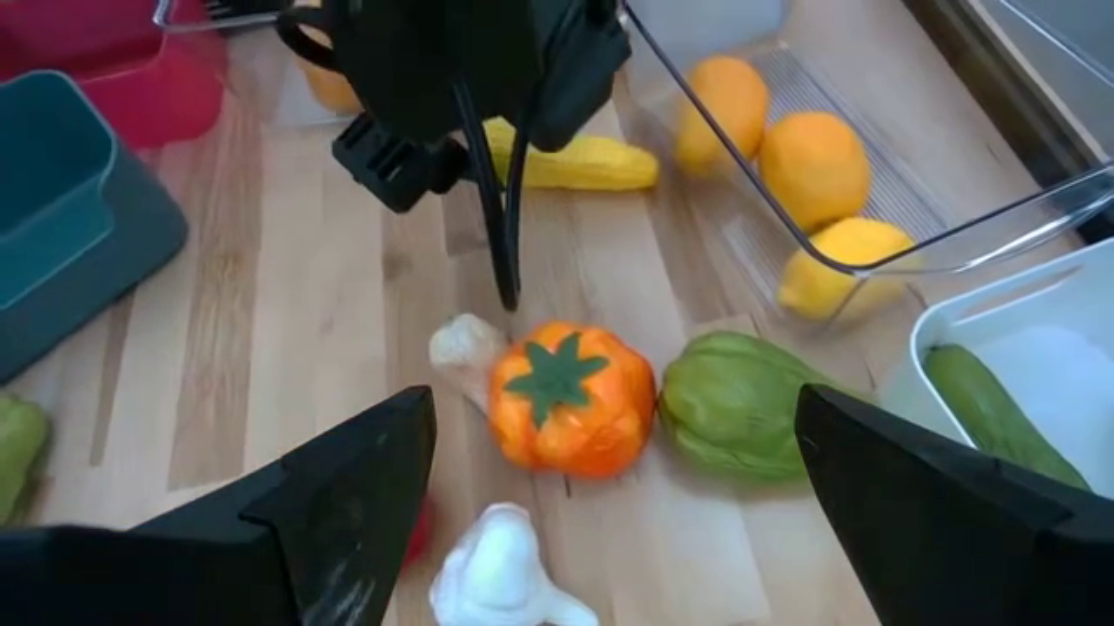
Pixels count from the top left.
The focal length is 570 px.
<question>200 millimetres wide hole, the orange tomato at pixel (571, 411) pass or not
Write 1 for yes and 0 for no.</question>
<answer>1</answer>
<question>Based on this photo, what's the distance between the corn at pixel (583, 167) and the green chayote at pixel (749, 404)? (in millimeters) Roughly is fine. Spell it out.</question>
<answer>one hundred eighty-three millimetres</answer>
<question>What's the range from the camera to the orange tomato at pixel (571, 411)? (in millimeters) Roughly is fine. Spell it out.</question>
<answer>two hundred forty-six millimetres</answer>
